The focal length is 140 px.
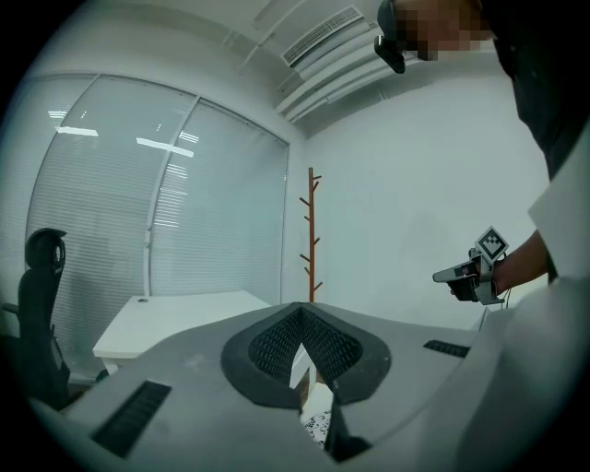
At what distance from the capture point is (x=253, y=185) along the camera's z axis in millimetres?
1117

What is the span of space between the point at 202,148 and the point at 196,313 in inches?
42.36

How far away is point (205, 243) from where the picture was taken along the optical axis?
2.769 ft

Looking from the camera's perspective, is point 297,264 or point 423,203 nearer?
point 423,203

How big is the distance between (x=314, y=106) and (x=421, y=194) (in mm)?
1403

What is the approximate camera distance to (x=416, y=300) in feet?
2.385

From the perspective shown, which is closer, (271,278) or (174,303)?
(174,303)

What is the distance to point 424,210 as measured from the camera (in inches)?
29.75

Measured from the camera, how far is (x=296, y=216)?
1.465 metres

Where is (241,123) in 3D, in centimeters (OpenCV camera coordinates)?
(-50.9, -102.9, 101.3)

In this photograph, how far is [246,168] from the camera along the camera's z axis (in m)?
1.072

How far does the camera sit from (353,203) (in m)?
1.151

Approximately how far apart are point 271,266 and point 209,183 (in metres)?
0.842

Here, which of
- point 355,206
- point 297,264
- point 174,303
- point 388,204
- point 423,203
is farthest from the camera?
point 297,264

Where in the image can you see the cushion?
(318, 427)

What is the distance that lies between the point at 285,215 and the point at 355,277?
85.6 cm

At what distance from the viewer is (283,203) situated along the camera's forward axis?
1.348 meters

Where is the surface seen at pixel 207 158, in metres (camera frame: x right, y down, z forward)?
(-0.656, -0.573, 0.845)
